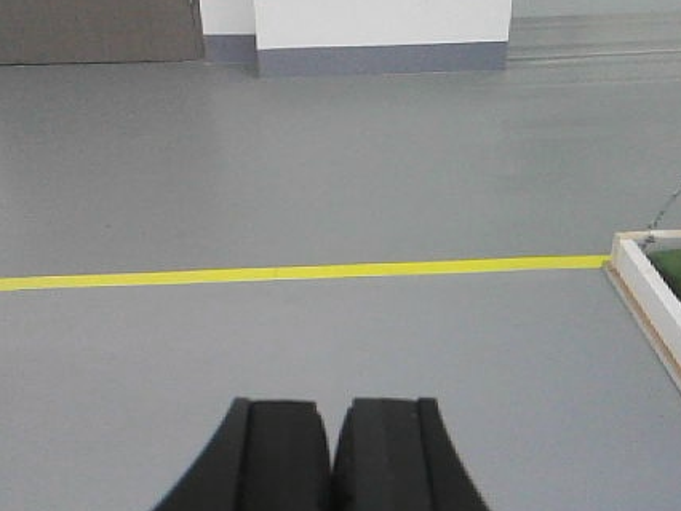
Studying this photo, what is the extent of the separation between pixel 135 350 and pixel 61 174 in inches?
38.01

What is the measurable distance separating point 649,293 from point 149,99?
1961 millimetres

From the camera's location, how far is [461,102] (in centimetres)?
275.1

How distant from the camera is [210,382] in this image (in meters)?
1.51

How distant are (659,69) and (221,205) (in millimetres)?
1805

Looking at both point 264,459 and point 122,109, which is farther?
point 122,109

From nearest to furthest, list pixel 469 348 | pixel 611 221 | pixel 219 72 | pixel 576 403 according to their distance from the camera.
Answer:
pixel 576 403, pixel 469 348, pixel 611 221, pixel 219 72

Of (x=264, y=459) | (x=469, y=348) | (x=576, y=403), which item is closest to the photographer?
(x=264, y=459)

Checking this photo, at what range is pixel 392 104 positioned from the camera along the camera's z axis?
2758mm

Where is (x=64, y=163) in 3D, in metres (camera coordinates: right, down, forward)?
(-0.846, -0.283, 2.427)

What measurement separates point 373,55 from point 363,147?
2.339 feet

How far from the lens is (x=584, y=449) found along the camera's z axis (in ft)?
4.37

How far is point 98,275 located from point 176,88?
132.1cm

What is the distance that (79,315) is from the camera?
1715 mm

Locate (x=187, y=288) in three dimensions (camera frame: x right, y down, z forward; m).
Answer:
(-0.346, 0.074, 1.790)

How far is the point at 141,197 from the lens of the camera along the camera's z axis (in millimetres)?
2209

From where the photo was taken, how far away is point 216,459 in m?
0.12

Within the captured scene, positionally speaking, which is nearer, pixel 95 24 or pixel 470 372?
pixel 470 372

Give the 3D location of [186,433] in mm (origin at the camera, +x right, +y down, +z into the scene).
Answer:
(-271, 313, 1390)

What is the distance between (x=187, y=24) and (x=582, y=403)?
2377mm

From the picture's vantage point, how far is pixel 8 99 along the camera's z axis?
293.1 cm

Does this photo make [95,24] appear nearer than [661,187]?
No

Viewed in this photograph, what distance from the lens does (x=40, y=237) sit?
2.02 meters
